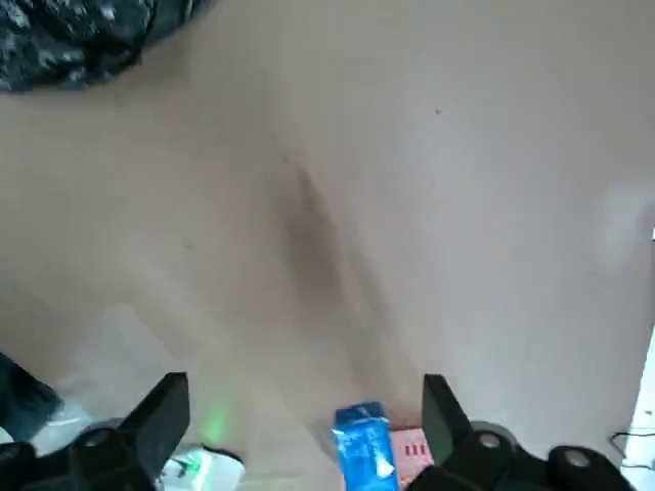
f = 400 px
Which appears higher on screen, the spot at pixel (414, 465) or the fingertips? the fingertips
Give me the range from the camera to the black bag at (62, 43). 401mm
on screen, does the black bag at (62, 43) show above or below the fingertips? above
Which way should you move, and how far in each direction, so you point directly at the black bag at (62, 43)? left by 268mm, up by 229mm
